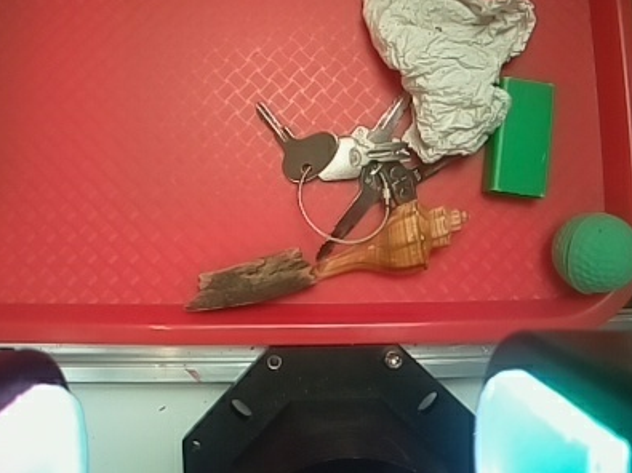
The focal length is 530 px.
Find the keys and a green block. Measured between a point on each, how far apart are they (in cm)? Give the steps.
Keys: at (325, 157), depth ≈ 30.1 cm
Green block: at (520, 136), depth ≈ 29.0 cm
Offset across the image ≈ 10.8 cm
Depth offset = 30.1 - 29.0 = 1.1 cm
Total distance = √(offset across the image² + depth offset²) = √(10.8² + 1.1²) = 10.9 cm
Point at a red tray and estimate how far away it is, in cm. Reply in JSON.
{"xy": [98, 298], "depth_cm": 30.1}
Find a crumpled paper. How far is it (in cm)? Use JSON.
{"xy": [447, 58], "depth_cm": 28.6}
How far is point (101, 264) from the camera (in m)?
0.30
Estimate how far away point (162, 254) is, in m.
0.30
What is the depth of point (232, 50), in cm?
31.1
